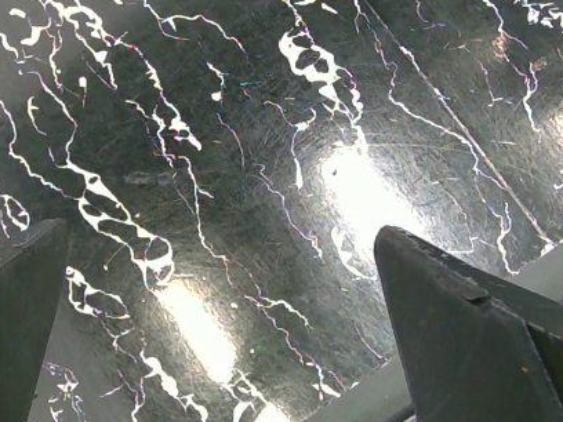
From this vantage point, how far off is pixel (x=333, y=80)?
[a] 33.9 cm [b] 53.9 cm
[a]
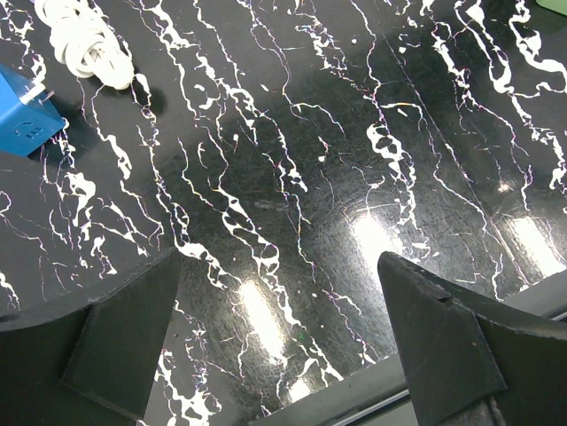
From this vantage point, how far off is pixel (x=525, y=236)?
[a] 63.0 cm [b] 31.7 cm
[b]
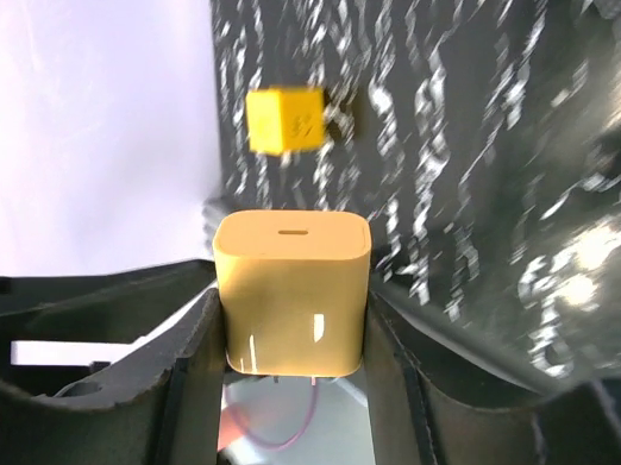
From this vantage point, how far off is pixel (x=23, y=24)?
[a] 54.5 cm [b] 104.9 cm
[a]
